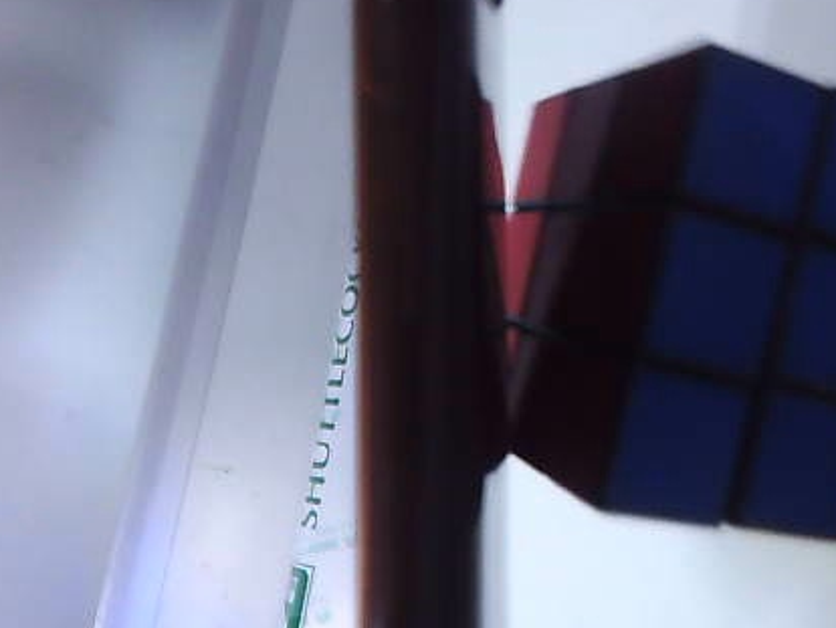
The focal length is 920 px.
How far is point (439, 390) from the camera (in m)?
0.071
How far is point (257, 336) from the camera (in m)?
0.611
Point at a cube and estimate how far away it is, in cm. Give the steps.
Pixel: (762, 267)
Opposite edges: (700, 522), (800, 79)
Apparent size = √((800 − 700)² + (522 − 79)²) = 454 px
Real size ≈ 5.6 cm
Depth = focal length × real size ÷ apparent size = 920 × 5.6 ÷ 454 = 11.3 cm
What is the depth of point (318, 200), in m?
0.622
